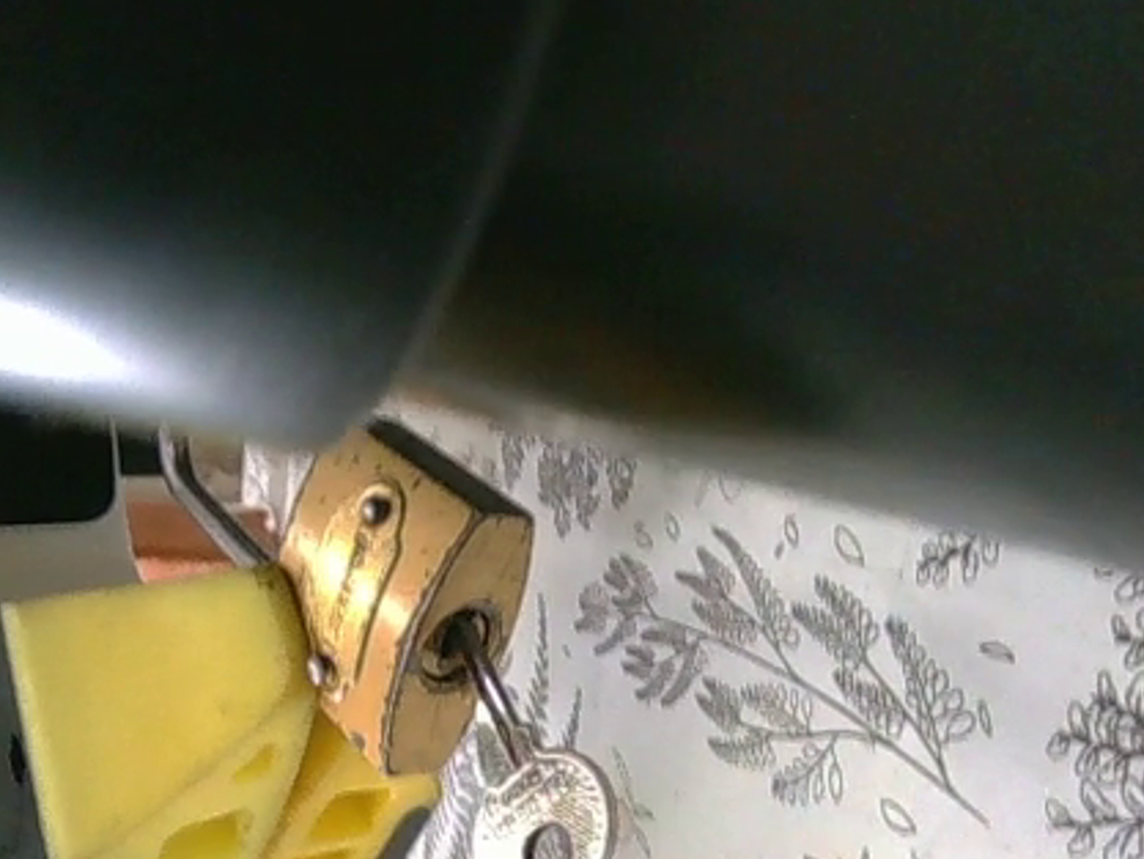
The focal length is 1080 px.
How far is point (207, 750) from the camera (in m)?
0.114
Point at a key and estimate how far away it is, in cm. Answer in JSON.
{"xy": [536, 810], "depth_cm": 10.3}
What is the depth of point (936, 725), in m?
0.132
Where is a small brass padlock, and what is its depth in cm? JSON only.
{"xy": [390, 577], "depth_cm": 10.5}
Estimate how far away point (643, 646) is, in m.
0.200
